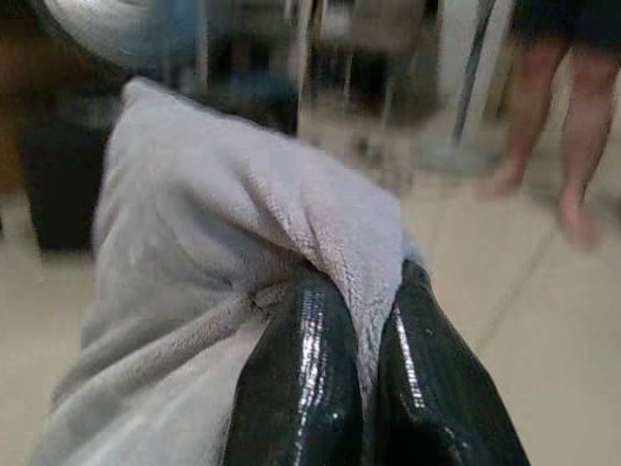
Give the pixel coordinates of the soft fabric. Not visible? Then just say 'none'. (225,227)
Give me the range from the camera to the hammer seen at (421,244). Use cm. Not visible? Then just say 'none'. none
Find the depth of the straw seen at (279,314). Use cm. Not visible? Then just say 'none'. none
